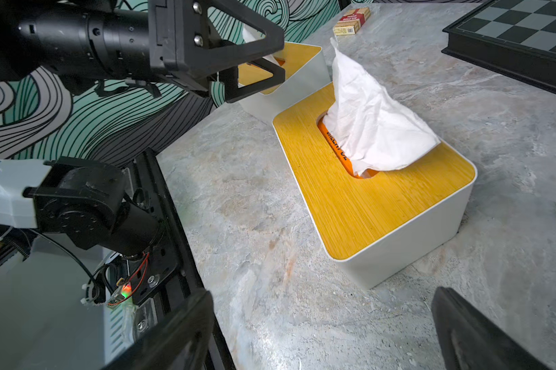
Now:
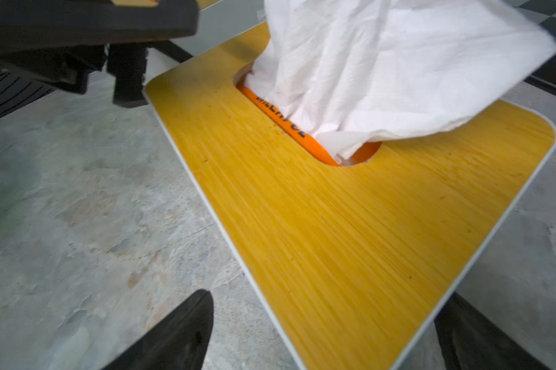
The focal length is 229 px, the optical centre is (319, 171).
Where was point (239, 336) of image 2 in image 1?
[342, 273]
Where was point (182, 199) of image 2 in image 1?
[291, 197]
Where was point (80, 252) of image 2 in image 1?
[236, 230]
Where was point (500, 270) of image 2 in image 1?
[517, 233]
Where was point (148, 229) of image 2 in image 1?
[273, 216]
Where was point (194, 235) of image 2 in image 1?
[303, 218]
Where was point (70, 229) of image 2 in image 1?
[226, 218]
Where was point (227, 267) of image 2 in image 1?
hidden
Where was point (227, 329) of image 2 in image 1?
[334, 269]
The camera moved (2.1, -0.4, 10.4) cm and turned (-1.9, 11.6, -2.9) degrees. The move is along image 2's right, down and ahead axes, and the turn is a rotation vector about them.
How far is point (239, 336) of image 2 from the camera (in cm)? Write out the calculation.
In image 1: (342, 273)
Lens distortion: small, but non-square pixels can throw off triangulation
Depth by eye ≈ 14.6 cm
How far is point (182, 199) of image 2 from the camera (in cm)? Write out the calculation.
In image 1: (291, 197)
Lens distortion: small
Without the rotation = (291, 197) rotated by (1.9, -11.6, 2.9) degrees = (241, 188)
Disparity in x = 241 - 182 = 59 px
Pixels from centre = 241 - 319 = -78 px
Depth = (focal length * move right - pixels from centre * move ahead) / disparity = (229 * 2.1 - (-78) * 10.4) / 59 = (480.9 - (-811.2)) / 59 = 1292.1 / 59 = 21.9 cm
